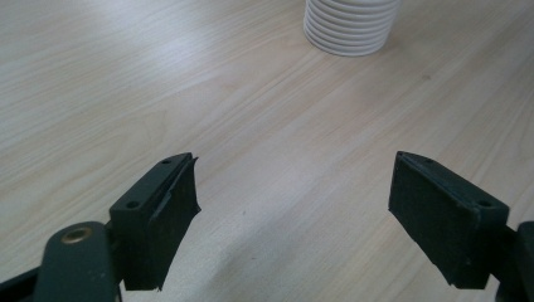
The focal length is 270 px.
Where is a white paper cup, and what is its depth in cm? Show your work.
Position in the image: (348, 25)
Opposite edges: (304, 28), (389, 28)
Size in pixels = 389 - 304 = 85 px
Physical size: about 6.8 cm
Depth = focal length * physical size / size in pixels = 270 * 6.8 / 85 = 21.6 cm
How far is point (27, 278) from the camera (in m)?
0.056
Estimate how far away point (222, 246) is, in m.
0.142
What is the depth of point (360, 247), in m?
0.143
